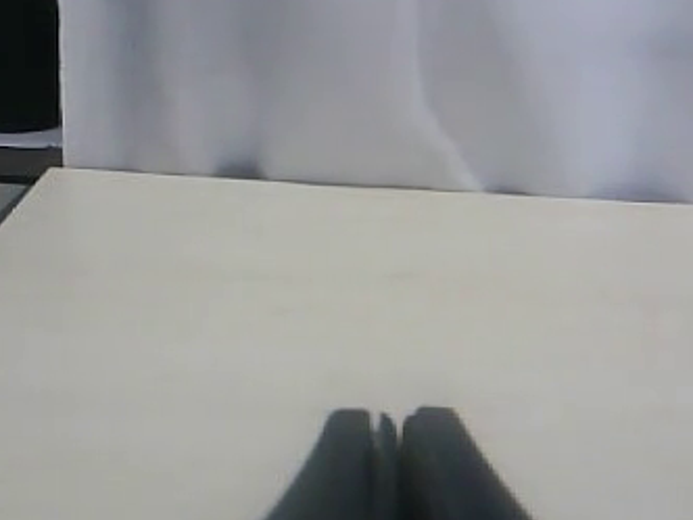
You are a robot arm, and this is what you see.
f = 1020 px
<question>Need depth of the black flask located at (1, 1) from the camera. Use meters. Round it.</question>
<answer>Around 0.88 m.</answer>
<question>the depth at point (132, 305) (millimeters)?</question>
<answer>The camera is 554 mm from point (132, 305).</answer>
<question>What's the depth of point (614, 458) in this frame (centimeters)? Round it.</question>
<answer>44 cm.</answer>
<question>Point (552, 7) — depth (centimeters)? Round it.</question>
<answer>Roughly 63 cm.</answer>
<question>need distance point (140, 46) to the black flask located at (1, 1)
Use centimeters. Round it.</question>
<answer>Close to 29 cm.</answer>
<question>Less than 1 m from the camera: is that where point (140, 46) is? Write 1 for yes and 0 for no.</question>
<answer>1</answer>
